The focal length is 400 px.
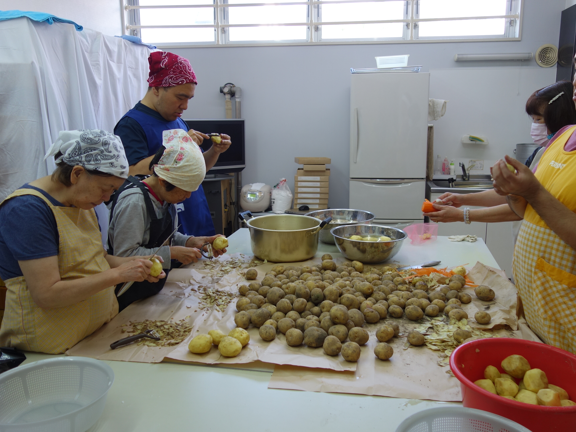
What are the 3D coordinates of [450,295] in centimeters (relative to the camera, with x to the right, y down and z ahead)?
(68, 33, 167)

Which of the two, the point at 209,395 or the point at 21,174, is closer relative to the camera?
the point at 209,395

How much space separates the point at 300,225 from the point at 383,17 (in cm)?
364

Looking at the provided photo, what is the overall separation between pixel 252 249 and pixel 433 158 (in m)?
3.27

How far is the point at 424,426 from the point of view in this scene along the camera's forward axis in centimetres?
83

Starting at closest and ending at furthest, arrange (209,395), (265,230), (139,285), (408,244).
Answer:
(209,395) < (139,285) < (265,230) < (408,244)

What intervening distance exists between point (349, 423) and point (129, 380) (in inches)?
25.3

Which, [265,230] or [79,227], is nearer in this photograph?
[79,227]

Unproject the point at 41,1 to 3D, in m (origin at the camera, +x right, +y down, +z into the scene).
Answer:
(-2.41, -2.10, 4.04)

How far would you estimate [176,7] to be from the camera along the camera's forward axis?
210 inches

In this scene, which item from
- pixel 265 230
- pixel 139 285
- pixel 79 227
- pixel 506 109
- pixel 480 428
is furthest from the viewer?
pixel 506 109

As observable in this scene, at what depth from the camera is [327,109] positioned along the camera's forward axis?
510 centimetres

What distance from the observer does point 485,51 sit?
15.3ft

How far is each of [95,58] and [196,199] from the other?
1.76 metres

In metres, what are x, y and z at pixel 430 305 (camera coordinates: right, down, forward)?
(0.56, 0.35, 1.57)

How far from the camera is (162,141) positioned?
2000mm

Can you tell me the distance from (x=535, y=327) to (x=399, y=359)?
512mm

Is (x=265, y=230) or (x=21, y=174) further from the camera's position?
(x=21, y=174)

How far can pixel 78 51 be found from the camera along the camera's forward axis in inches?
123

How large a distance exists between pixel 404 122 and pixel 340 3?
1.86 meters

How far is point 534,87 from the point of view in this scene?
4.56 metres

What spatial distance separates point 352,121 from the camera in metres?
4.40

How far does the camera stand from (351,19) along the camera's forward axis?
501 centimetres
